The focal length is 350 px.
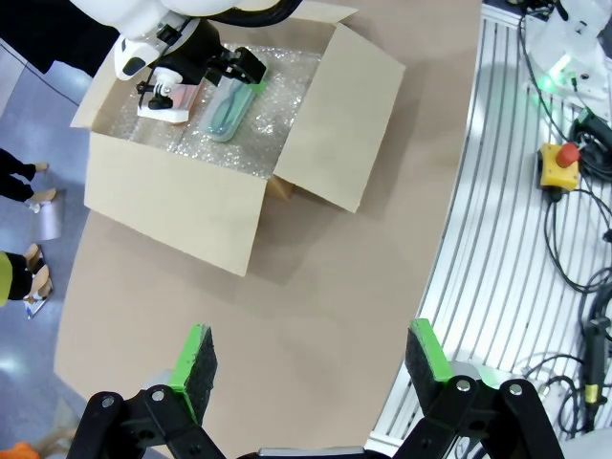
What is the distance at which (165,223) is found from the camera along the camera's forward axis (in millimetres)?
463

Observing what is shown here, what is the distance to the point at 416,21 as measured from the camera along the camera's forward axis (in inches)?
20.27

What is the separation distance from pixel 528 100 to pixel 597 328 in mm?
486

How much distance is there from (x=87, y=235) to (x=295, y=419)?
1.609 feet

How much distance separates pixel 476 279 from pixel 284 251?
35.0 centimetres

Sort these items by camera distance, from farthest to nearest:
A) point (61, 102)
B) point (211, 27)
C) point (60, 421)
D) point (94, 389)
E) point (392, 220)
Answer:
point (61, 102) → point (60, 421) → point (94, 389) → point (392, 220) → point (211, 27)

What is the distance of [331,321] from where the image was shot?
0.465 metres

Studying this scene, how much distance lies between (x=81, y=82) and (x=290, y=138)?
7.568 feet

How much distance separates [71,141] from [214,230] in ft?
6.545

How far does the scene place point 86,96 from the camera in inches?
21.13

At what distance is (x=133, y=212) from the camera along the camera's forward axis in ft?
1.573

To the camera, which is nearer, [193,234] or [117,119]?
[193,234]

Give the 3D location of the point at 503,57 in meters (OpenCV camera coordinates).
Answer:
(0.446, -0.399, 0.620)

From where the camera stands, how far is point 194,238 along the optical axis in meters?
0.452

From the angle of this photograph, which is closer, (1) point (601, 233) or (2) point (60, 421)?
(1) point (601, 233)

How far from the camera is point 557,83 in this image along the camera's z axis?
0.572m

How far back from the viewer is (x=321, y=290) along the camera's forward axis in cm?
47.5

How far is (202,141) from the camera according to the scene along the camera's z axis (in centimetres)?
54.1

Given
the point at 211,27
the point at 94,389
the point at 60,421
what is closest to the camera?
the point at 211,27

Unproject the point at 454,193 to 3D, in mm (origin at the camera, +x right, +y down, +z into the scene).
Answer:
(276, -76, 599)

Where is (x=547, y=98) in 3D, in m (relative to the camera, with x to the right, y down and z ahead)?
(0.533, -0.301, 0.590)

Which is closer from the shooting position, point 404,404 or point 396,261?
point 396,261

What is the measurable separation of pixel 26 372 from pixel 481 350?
2436 mm
